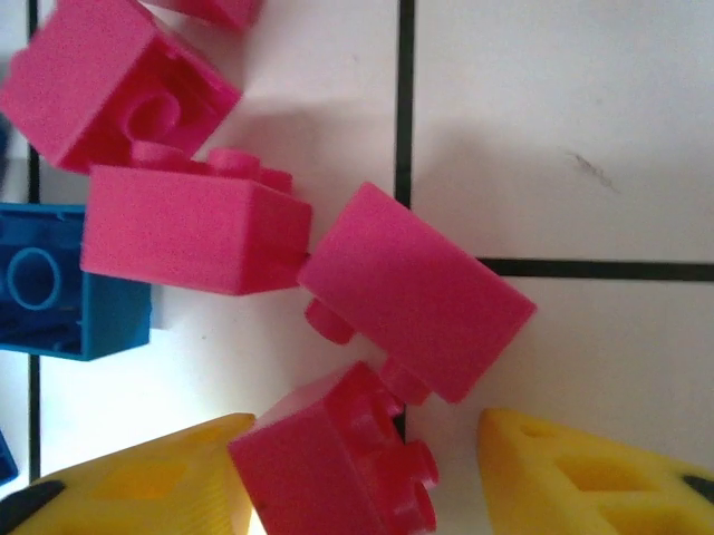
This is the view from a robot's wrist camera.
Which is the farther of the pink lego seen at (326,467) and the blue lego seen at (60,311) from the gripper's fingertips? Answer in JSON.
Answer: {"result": "blue lego"}
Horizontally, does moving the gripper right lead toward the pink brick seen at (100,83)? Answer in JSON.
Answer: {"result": false}
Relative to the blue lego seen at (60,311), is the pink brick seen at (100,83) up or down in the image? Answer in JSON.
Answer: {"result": "up"}
